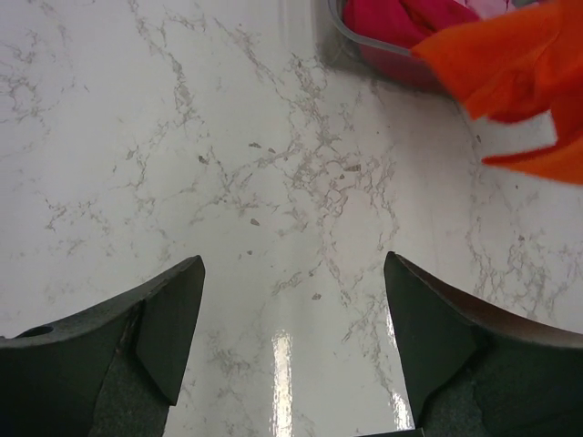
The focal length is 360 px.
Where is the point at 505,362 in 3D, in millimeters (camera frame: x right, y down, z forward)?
(38, 26, 64)

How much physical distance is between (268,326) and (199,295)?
23.3 cm

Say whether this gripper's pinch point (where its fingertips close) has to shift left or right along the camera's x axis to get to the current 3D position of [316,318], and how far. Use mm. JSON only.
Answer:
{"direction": "right", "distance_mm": 23}

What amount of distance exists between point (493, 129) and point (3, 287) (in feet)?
2.132

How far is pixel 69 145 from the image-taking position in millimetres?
342

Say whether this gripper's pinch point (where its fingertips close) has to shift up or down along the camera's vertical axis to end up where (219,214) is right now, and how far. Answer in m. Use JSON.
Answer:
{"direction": "up", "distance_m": 0.024}

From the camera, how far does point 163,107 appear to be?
15.17 inches

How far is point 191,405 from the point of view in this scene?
0.317 metres

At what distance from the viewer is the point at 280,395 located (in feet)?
1.132

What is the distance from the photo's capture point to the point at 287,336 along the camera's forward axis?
0.363 meters

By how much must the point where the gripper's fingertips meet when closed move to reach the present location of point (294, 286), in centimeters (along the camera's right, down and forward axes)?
(0.0, 5.2, 23.1)

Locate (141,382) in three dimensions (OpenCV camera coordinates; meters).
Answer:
(-0.039, 0.041, 0.089)

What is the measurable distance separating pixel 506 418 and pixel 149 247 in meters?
0.329

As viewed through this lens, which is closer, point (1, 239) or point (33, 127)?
point (1, 239)

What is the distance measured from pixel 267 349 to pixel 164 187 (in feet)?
0.634

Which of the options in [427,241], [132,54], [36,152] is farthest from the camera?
[427,241]

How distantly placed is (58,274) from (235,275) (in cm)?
15.6

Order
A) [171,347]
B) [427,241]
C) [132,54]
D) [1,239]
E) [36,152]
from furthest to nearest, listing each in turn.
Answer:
1. [427,241]
2. [132,54]
3. [36,152]
4. [1,239]
5. [171,347]

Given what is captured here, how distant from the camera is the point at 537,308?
19.32 inches

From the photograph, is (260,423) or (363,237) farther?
(363,237)

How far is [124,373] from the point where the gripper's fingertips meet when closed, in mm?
80

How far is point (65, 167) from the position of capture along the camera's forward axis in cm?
33.5

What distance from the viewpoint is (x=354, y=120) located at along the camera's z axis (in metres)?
0.470

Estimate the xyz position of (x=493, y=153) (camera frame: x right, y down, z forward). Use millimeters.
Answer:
(304, -103, 547)

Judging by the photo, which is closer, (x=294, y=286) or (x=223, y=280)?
(x=223, y=280)

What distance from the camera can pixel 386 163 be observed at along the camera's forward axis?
46.9 cm

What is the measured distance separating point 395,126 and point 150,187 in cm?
33.0
